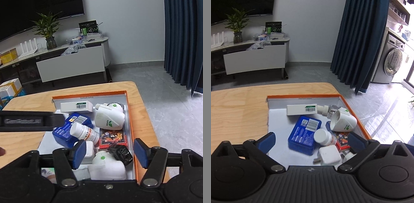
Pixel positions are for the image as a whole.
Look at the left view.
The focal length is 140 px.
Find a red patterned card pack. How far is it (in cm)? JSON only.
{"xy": [113, 138], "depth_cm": 28.5}
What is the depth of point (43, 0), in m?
1.01
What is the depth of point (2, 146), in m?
0.31
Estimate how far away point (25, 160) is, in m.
0.07
